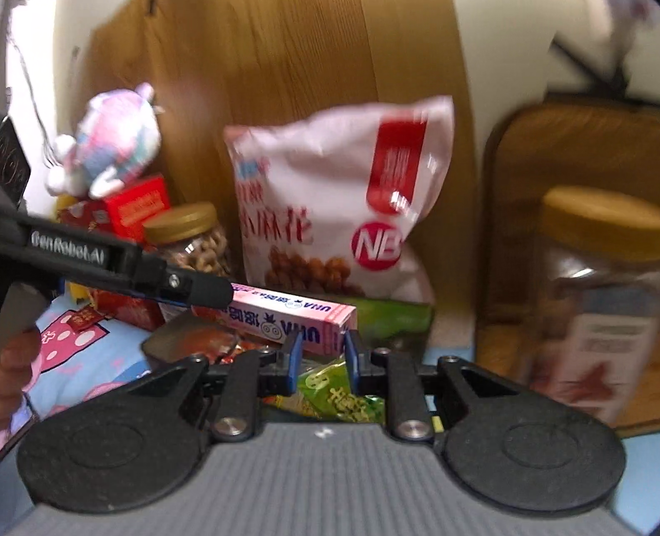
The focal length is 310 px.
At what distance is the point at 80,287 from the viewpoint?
1.513 feet

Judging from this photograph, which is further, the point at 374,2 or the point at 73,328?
the point at 73,328

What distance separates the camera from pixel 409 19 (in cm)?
20.9

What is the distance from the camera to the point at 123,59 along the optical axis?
1.121ft

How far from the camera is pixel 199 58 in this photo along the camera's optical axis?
0.988ft

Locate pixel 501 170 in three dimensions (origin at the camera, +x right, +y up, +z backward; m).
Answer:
(0.152, 0.086, -0.235)

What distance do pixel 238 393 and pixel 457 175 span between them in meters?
0.259

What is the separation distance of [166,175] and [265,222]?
232 millimetres

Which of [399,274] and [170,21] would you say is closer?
[399,274]

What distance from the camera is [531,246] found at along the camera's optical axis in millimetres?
247

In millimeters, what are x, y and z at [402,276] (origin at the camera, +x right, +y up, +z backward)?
(60, -7, -253)

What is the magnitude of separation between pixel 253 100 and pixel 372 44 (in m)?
0.146

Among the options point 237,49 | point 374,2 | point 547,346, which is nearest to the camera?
point 547,346

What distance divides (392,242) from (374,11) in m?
0.221

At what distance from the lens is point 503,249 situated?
26.3 cm

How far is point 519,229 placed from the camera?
9.69 inches

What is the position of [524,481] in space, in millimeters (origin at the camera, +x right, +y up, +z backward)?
(34, -37, -37)

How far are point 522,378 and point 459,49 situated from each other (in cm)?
27.2

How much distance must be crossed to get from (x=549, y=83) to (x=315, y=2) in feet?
0.775

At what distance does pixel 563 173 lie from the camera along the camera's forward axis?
204 millimetres

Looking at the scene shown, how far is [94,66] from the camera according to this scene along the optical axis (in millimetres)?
366

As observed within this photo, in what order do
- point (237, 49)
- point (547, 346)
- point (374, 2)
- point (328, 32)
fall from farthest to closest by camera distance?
point (237, 49), point (328, 32), point (374, 2), point (547, 346)

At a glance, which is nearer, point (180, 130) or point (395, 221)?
point (395, 221)
